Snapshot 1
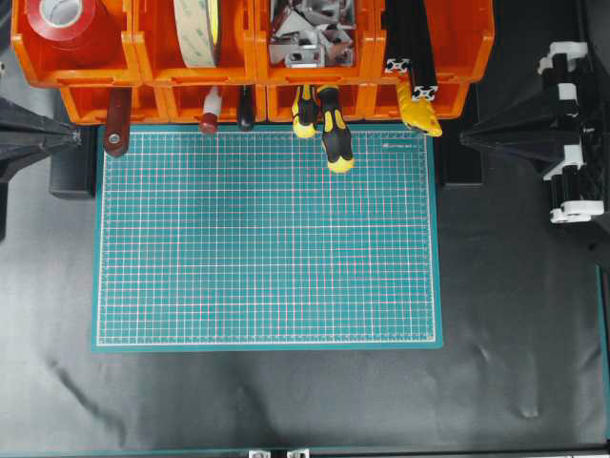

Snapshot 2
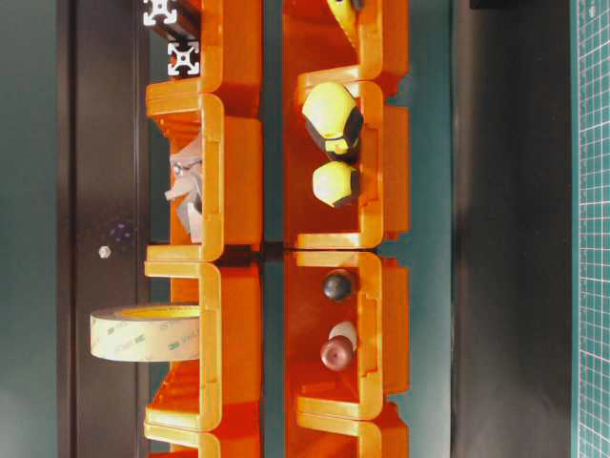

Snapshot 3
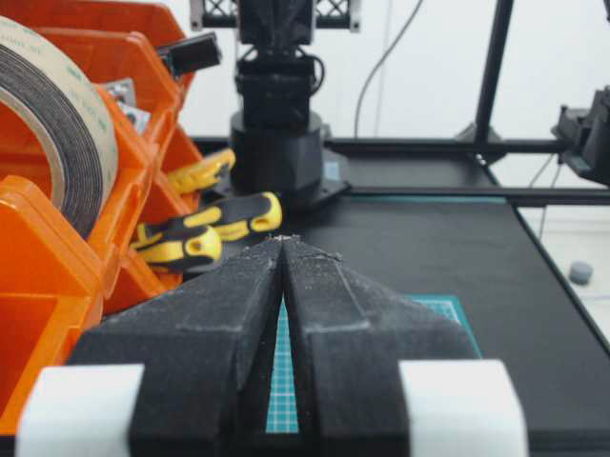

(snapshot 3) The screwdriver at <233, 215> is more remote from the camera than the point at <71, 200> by 15 cm.
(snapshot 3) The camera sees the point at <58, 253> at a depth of 20 cm.
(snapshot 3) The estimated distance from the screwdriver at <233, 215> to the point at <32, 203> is 20 cm.
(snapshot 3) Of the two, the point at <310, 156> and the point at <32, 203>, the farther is the point at <310, 156>.
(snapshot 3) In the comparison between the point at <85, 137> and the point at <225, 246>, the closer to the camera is the point at <85, 137>.
